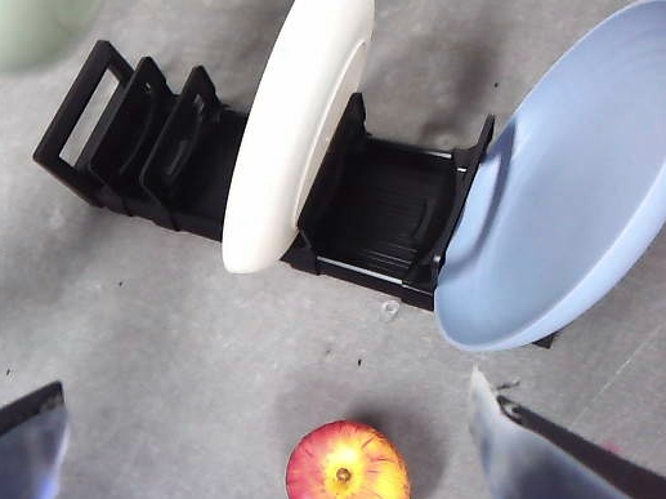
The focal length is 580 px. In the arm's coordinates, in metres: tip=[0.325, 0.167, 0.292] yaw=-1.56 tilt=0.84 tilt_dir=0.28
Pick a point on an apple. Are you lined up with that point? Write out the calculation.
Apple: at (348, 484)
Going straight down, the gripper lands at: (377, 490)
Error right in the picture ≈ -0.017 m
Error up in the picture ≈ 0.003 m
Picture right, in the arm's axes = (cos(yaw), sin(yaw)) = (cos(-1.56), sin(-1.56)) = (0.011, -1.000)
Picture up, in the arm's axes = (-sin(yaw), cos(yaw)) = (1.000, 0.011)
Move = error right · picture right + error up · picture up = -0.017 · (0.011, -1.000) + 0.003 · (1.000, 0.011) = (0.003, 0.017) m
Goal = tip + move = (0.325, 0.167) + (0.003, 0.017) = (0.328, 0.184) m
Distance to move = √(0.003² + 0.017²) = 0.017 m
Lined up (within 0.02 m)? 0.017 < 0.02, so yes
